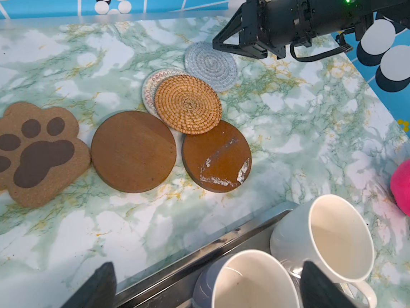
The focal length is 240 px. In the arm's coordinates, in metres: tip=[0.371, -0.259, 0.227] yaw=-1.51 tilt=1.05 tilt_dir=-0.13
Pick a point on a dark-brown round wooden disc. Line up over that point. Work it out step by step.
Dark-brown round wooden disc: pixel (133, 151)
Going straight down, the gripper lands at: (145, 287)
Offset right in the picture ≈ -0.033 m
Offset up in the picture ≈ 0.146 m
Picture right, in the arm's axes = (cos(yaw), sin(yaw)) = (cos(-1.51), sin(-1.51)) = (0.061, -0.998)
Picture up, in the arm's axes = (-sin(yaw), cos(yaw)) = (0.998, 0.061)
Move = offset right * picture right + offset up * picture up = -0.033 * (0.061, -0.998) + 0.146 * (0.998, 0.061) = (0.144, 0.042) m
New position = tip + move = (0.371, -0.259) + (0.144, 0.042) = (0.515, -0.217) m
Distance to move = sqrt(0.144^2 + 0.042^2) = 0.150 m
Lined up before the move (within 0.02 m)? 0.150 >= 0.02, so no
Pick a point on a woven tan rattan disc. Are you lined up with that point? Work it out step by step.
Woven tan rattan disc: pixel (189, 103)
Going straight down, the gripper lands at: (145, 287)
Offset right in the picture ≈ 0.038 m
Offset up in the picture ≈ 0.235 m
Picture right, in the arm's axes = (cos(yaw), sin(yaw)) = (cos(-1.51), sin(-1.51)) = (0.061, -0.998)
Picture up, in the arm's axes = (-sin(yaw), cos(yaw)) = (0.998, 0.061)
Move = offset right * picture right + offset up * picture up = 0.038 * (0.061, -0.998) + 0.235 * (0.998, 0.061) = (0.237, -0.024) m
New position = tip + move = (0.371, -0.259) + (0.237, -0.024) = (0.608, -0.283) m
Distance to move = sqrt(0.237^2 + (-0.024)^2) = 0.238 m
Lined up (within 0.02 m)? 0.238 >= 0.02, so no
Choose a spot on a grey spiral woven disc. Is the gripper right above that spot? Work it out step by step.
Grey spiral woven disc: pixel (211, 65)
Going straight down, the gripper lands at: (145, 287)
Offset right in the picture ≈ 0.078 m
Offset up in the picture ≈ 0.332 m
Picture right, in the arm's axes = (cos(yaw), sin(yaw)) = (cos(-1.51), sin(-1.51)) = (0.061, -0.998)
Picture up, in the arm's axes = (-sin(yaw), cos(yaw)) = (0.998, 0.061)
Move = offset right * picture right + offset up * picture up = 0.078 * (0.061, -0.998) + 0.332 * (0.998, 0.061) = (0.336, -0.058) m
New position = tip + move = (0.371, -0.259) + (0.336, -0.058) = (0.707, -0.317) m
Distance to move = sqrt(0.336^2 + (-0.058)^2) = 0.341 m
Lined up (within 0.02 m)? 0.341 >= 0.02, so no
